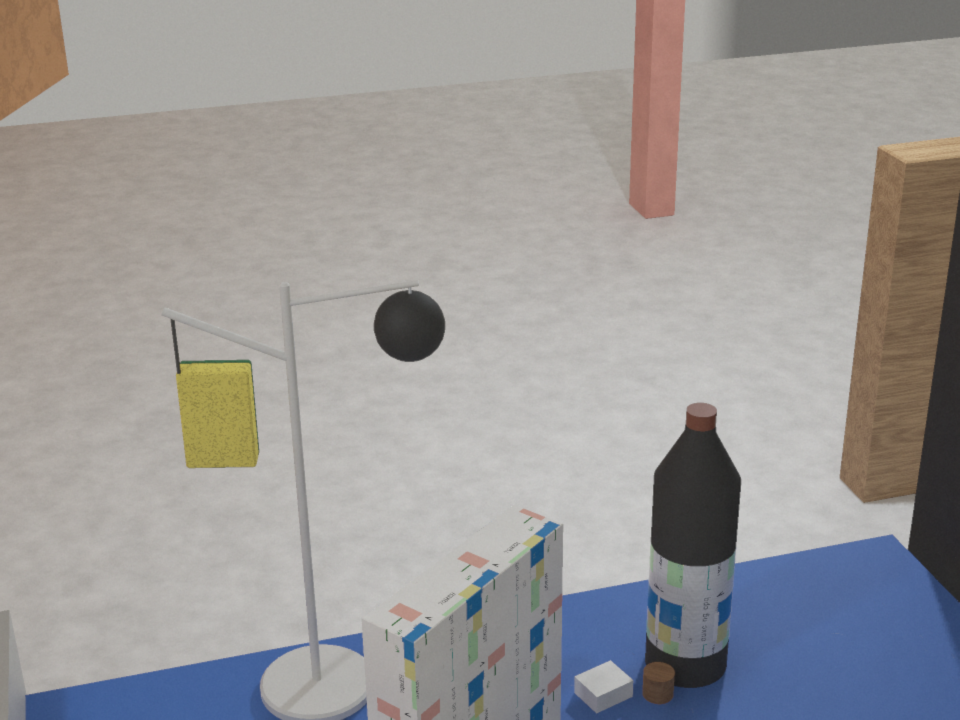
The distance between the lens and the ball @ [409, 326] is 1.29 meters.
Checking the block @ [603, 686] against the spot at [265, 406], the farther from the camera turns out to be the spot at [265, 406].
The cylinder @ [658, 683] appears at a camera distance of 1.48 meters.
The cylinder @ [658, 683] lies at a distance from the spot at [249, 192] of about 3.44 meters.
With the bottle @ [693, 553] set to zero depth, the spot at [790, 296] sits at 2.44 meters.
In camera coordinates, the spot at [491, 511] has a depth of 2.94 meters.
The real-world distance between the block @ [603, 686] and the ball @ [409, 326] is approximately 0.46 meters.
